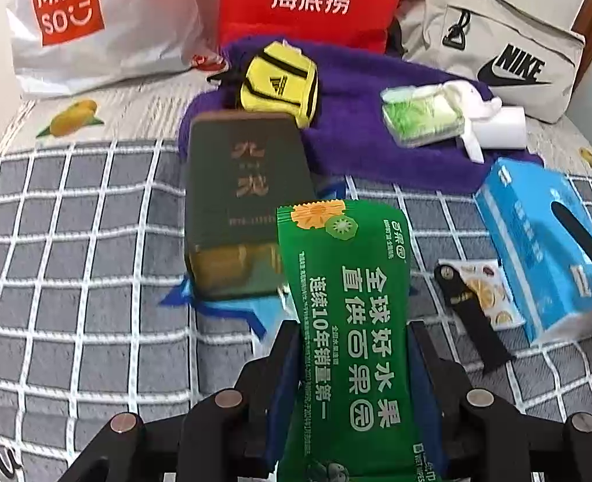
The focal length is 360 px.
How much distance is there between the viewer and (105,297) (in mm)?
217

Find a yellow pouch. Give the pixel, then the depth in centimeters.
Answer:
[278,84], 33.1 centimeters

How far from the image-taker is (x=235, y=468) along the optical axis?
2.60 inches

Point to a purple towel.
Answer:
(359, 128)

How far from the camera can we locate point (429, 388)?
0.270 feet

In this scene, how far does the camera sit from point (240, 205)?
19.7 cm

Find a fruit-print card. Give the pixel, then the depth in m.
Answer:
(486, 296), 0.247 m

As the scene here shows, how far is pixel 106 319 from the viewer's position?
20.8 cm

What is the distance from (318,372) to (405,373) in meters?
0.029

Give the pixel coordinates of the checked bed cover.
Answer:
(40, 244)

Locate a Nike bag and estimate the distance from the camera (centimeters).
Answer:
(492, 52), 39.3 centimeters

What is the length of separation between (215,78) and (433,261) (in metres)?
0.263

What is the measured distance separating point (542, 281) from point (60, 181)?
1.291 ft

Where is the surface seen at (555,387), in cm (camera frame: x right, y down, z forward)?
(19.2, 11.4, 20.1)

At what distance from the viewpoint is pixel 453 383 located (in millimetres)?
81

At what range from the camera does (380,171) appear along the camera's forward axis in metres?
0.300

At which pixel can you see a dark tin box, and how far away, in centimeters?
(243,209), 19.6 centimeters

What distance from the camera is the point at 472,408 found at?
0.069 meters

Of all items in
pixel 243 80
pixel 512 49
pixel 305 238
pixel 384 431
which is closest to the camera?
pixel 384 431

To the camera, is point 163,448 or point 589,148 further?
point 589,148

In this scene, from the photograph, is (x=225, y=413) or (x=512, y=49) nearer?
(x=225, y=413)

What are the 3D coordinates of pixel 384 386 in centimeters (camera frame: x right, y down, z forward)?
(2.8, 4.7, 10.6)

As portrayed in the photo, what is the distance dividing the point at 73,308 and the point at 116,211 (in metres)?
0.081
